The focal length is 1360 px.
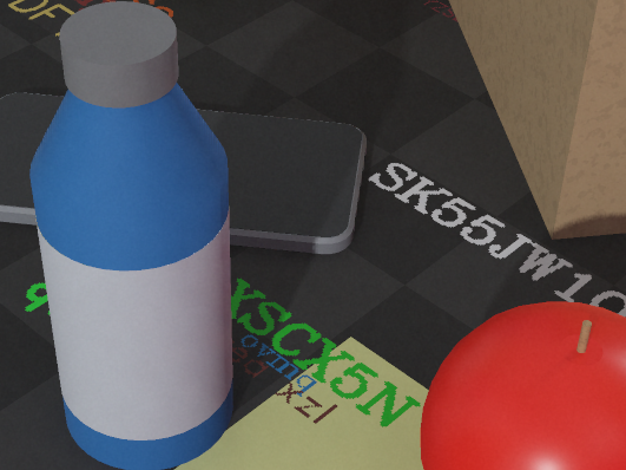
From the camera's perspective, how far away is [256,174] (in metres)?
0.529

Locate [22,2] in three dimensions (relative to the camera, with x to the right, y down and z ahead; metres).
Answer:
(-0.133, -0.106, 0.632)

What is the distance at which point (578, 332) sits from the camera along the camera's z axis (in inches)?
14.76

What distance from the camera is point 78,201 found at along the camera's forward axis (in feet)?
1.192

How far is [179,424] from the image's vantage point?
1.375 ft

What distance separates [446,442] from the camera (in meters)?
0.374

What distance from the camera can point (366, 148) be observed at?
54.9 cm

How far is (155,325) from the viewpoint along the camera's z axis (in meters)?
0.388

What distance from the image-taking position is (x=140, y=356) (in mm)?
395

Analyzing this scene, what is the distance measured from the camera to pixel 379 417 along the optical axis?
449 mm

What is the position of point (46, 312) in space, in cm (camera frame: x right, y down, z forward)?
(-9.4, 2.7, 48.2)

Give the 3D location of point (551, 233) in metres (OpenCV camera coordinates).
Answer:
(0.091, -0.001, 0.518)
